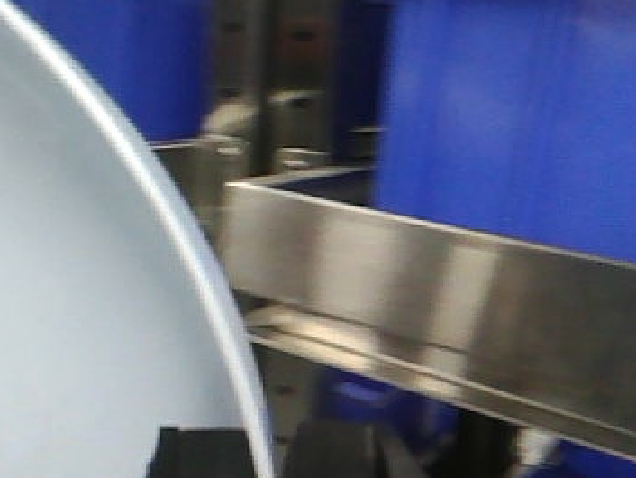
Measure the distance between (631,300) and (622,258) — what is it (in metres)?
0.024

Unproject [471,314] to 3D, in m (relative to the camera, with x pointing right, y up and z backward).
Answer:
(0.087, -0.043, -0.511)

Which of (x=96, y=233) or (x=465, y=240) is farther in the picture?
(x=465, y=240)

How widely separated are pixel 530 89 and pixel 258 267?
0.185m

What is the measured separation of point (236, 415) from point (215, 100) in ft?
2.200

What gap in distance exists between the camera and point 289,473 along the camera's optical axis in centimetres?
10.4

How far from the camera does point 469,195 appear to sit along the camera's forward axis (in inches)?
19.36

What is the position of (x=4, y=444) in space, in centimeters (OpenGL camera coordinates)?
(-5.1, -3.4, -14.3)

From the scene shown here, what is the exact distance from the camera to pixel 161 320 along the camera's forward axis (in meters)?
0.130

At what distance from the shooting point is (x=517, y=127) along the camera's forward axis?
0.466m

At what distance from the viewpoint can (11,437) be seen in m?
0.143

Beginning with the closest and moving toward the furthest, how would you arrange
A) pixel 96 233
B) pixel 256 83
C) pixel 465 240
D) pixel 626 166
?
1. pixel 96 233
2. pixel 626 166
3. pixel 465 240
4. pixel 256 83

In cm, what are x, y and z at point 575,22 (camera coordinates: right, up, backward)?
(12.7, 10.7, -45.1)

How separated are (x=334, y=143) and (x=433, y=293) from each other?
306mm

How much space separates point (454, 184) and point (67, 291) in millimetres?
381

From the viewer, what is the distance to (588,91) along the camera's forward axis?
1.469 feet

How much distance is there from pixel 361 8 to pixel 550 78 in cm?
32.8

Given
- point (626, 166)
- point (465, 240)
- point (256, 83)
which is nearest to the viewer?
point (626, 166)

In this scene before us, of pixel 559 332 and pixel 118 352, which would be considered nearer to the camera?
pixel 118 352

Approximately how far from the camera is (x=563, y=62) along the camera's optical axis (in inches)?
17.81

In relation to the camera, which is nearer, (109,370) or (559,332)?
(109,370)

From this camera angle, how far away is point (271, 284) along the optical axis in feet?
1.710

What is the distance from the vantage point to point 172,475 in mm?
100
